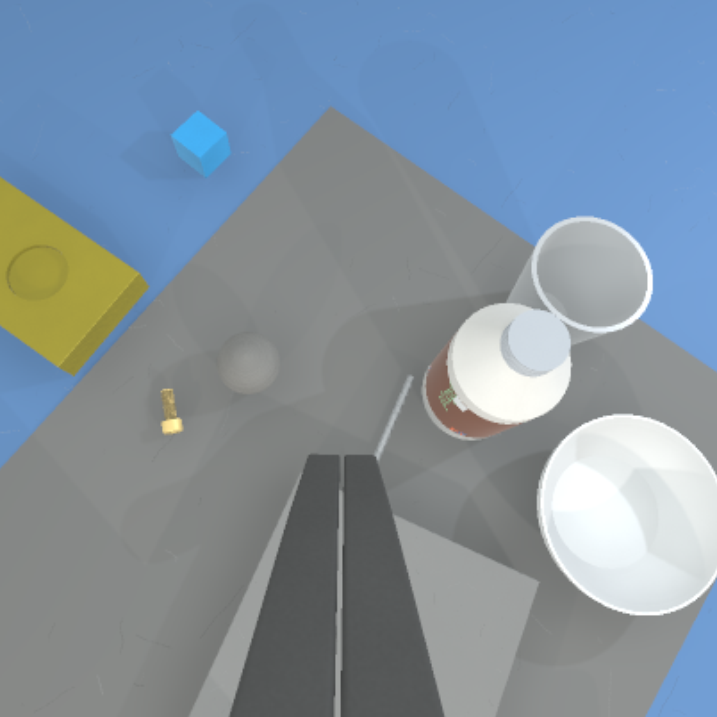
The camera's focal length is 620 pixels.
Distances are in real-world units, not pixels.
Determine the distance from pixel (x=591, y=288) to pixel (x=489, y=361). about 136 mm
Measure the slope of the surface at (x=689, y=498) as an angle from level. about 59°
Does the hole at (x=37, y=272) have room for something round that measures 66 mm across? no
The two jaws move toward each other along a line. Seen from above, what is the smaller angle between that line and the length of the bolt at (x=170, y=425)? about 76°
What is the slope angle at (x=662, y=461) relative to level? about 57°
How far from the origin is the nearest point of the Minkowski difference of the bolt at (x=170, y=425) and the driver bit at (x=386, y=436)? about 122 mm
